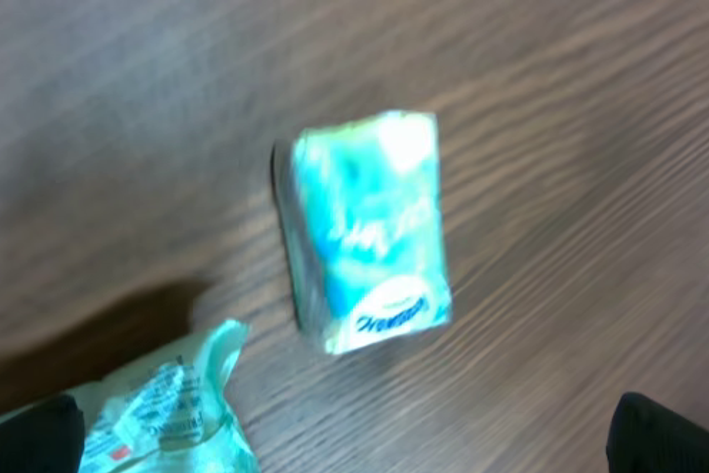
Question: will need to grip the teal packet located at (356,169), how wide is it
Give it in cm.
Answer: Around 5.5 cm, I'd say.

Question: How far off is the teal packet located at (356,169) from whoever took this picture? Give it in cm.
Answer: I'd estimate 14.5 cm.

